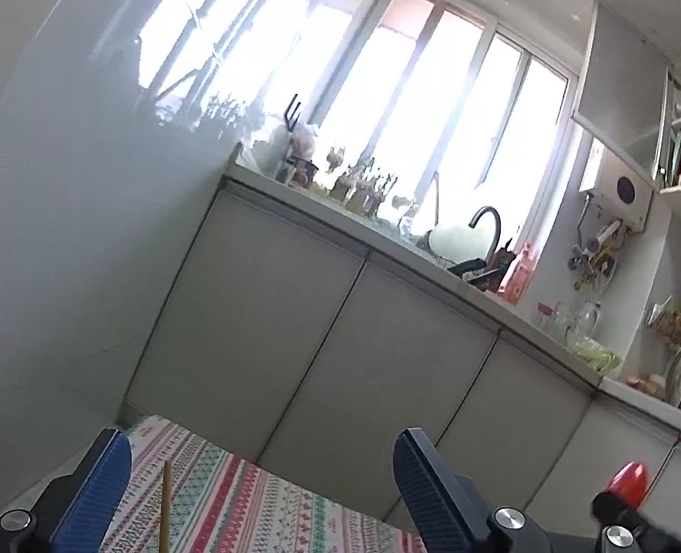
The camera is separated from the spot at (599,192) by 150.4 cm.
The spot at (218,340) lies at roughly 100.3 cm from the camera.
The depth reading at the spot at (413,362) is 103.3 cm.
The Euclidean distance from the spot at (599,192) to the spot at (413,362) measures 119.2 cm.
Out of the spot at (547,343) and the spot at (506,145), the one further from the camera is the spot at (506,145).
